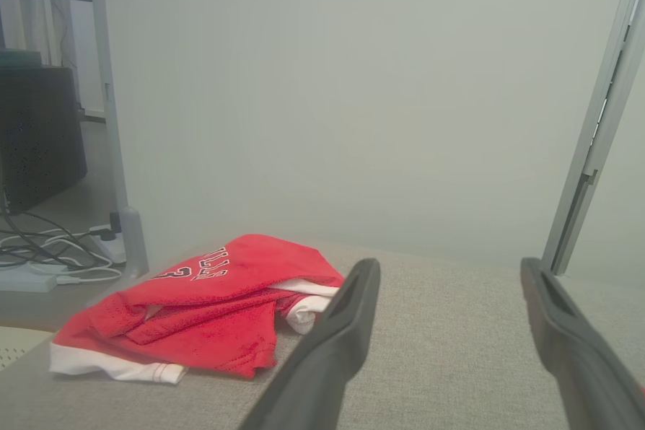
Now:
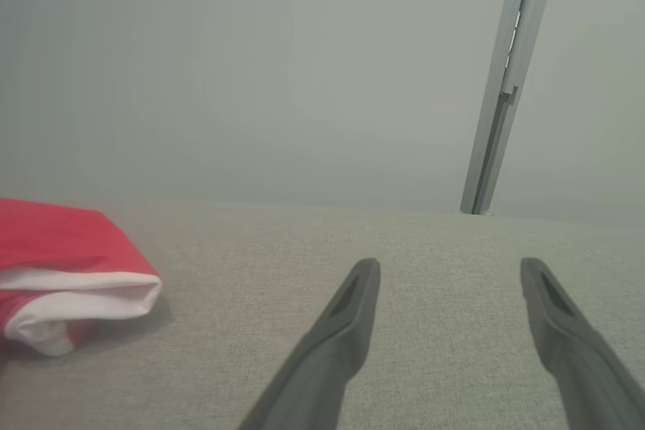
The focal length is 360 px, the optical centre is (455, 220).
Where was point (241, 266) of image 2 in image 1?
[396, 295]
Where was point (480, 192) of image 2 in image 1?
[558, 257]
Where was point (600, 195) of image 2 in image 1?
out of view
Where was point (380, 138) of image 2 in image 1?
[476, 205]
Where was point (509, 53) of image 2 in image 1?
[591, 141]
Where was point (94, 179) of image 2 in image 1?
[262, 221]
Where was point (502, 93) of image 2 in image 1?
[583, 174]
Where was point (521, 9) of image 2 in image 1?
[602, 106]
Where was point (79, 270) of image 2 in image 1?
[324, 283]
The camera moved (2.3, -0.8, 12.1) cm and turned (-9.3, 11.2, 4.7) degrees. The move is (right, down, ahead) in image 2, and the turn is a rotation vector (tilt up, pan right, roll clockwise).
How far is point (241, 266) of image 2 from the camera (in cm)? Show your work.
In image 1: (396, 295)
Lens distortion: small
Corrected for the turn = (396, 295) rotated by (9.3, -11.2, -4.7) degrees = (327, 245)
Parallax in x = 327 - 241 = 86 px
Pixels from centre = 327 - 455 = -128 px
Depth = (focal length * move right - pixels from centre * move ahead) / parallax = (360 * 2.3 - (-128) * 12.1) / 86 = (828 - (-1548.8)) / 86 = 2376.8 / 86 = 27.6 cm
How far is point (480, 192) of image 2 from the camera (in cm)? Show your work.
In image 1: (558, 257)
Lens distortion: small
Corrected for the turn = (558, 257) rotated by (9.3, -11.2, -4.7) degrees = (485, 193)
Parallax in x = 485 - 480 = 5 px, too small to triangulate
Depth ≈ 78.5 cm
